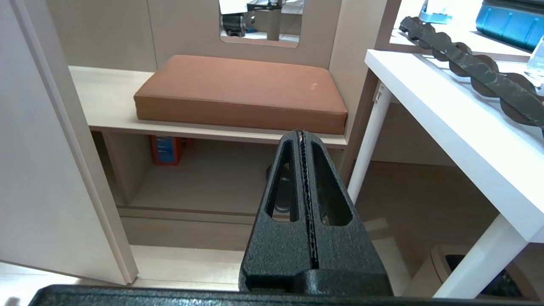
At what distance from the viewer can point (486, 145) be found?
0.35 meters

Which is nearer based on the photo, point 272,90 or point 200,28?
point 272,90

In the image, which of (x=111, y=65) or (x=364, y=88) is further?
(x=111, y=65)

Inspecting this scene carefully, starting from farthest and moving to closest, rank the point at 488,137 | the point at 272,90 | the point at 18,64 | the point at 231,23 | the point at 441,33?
the point at 231,23
the point at 272,90
the point at 441,33
the point at 18,64
the point at 488,137

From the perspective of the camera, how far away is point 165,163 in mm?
1262

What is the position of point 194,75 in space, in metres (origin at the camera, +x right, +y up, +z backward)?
(-0.292, 0.299, -1.023)

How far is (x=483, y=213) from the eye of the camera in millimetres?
1317

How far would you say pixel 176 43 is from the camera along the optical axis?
118.7 centimetres

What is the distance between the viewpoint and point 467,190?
1436 mm

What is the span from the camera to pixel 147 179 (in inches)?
47.01

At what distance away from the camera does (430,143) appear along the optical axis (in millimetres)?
1505

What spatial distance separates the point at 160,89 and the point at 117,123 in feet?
0.56

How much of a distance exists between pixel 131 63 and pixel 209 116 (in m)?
0.62

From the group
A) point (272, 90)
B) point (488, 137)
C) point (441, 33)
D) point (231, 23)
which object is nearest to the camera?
point (488, 137)

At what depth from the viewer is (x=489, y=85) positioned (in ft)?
1.45

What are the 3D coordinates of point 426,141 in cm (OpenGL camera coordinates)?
(84.6, 7.7, -150.4)

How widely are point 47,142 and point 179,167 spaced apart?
690 millimetres

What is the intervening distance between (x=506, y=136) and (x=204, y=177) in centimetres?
107.3

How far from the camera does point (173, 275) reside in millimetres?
937

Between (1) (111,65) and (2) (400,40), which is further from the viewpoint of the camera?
(1) (111,65)

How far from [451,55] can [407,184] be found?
983mm

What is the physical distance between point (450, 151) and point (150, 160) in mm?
1159

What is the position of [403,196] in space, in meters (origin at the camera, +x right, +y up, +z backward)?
(0.646, -0.203, -1.348)
